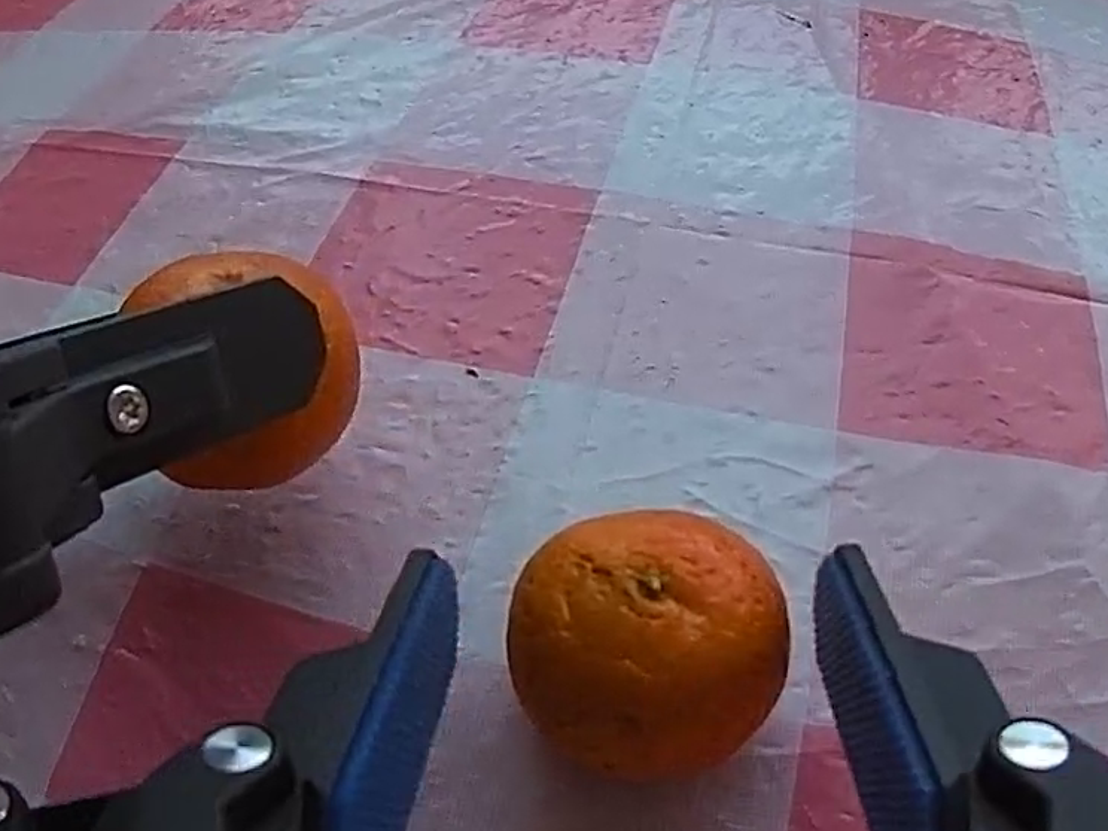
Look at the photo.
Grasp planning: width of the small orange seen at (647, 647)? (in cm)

Roughly 3.6 centimeters.

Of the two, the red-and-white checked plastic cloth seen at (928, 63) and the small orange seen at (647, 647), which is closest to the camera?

The small orange.

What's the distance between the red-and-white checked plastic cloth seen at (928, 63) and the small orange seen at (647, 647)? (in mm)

Roughly 207 millimeters.

